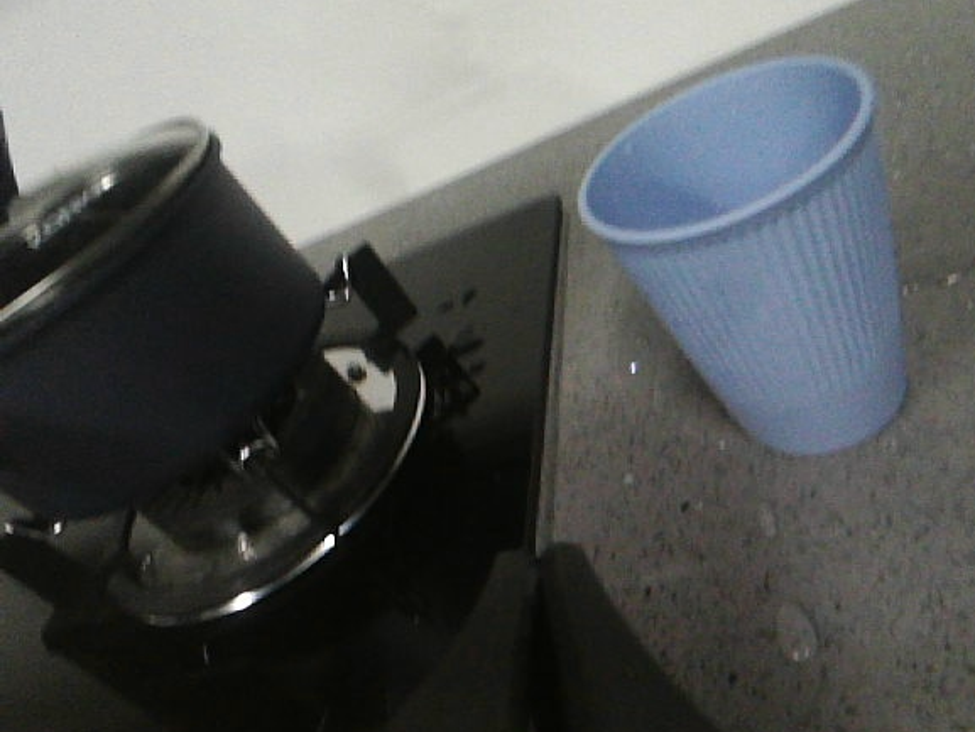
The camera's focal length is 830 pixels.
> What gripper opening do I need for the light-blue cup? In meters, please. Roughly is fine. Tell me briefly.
Looks like 0.07 m.
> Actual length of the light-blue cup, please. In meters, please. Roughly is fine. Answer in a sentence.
My estimate is 0.12 m.
